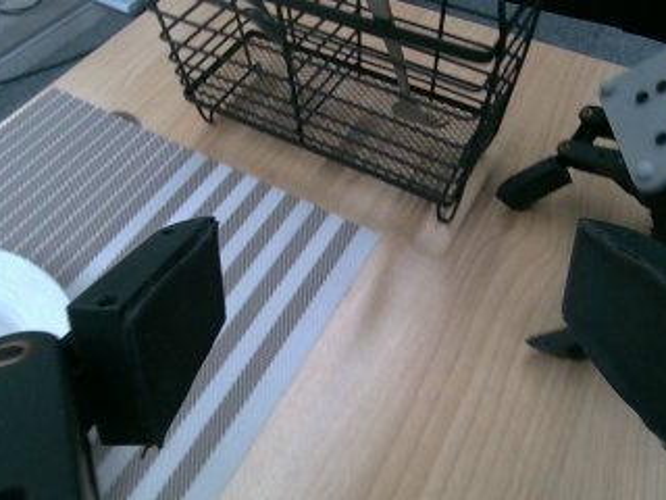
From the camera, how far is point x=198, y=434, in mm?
233 millimeters or so.
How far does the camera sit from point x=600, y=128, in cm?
It's 24.2 centimeters away.
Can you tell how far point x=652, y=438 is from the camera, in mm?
Around 210 millimeters.
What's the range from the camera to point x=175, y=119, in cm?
The camera is 34.9 centimeters from point x=175, y=119.
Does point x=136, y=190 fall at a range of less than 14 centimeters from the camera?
no
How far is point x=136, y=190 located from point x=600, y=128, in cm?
Just about 29.4 centimeters.
